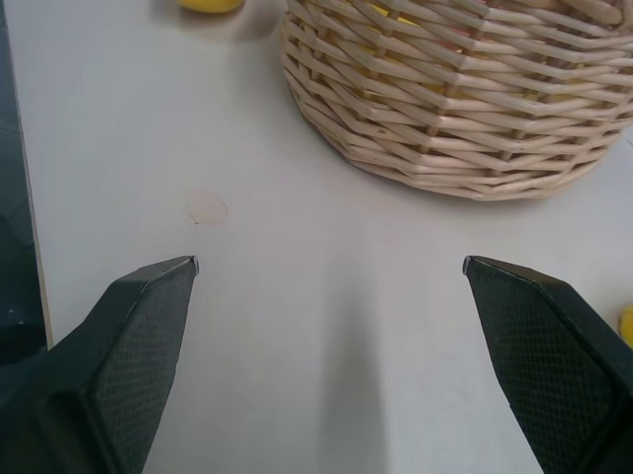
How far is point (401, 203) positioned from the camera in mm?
196

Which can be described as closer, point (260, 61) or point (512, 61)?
point (512, 61)

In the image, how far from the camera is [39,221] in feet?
0.494

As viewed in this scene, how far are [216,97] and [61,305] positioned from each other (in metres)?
0.135

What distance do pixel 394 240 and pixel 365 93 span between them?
0.219 feet

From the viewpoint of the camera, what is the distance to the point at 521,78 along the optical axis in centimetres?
14.9

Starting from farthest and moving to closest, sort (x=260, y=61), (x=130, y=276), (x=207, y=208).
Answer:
(x=260, y=61) > (x=207, y=208) > (x=130, y=276)

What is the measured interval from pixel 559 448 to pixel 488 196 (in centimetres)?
14.2

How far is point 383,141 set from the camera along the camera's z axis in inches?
7.03

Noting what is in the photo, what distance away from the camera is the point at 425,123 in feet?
0.546

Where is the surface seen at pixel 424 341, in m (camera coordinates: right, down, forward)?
(0.045, 0.042, 0.155)

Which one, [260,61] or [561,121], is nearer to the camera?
[561,121]

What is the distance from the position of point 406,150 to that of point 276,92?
9.4 centimetres

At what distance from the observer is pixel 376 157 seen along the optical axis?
0.184m

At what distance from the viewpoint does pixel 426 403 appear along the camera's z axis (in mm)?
140

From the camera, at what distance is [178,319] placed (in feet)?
0.286

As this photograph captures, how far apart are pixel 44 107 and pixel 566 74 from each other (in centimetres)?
22.9

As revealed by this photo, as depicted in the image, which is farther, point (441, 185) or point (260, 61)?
point (260, 61)

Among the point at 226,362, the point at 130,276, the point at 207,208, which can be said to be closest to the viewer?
the point at 130,276

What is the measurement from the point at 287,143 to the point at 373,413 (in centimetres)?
13.5

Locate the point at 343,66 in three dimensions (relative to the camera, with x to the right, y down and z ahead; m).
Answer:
(0.014, -0.073, 0.167)

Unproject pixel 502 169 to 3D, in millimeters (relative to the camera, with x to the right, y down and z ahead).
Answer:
(87, -30, 177)

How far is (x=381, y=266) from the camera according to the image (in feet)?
0.562
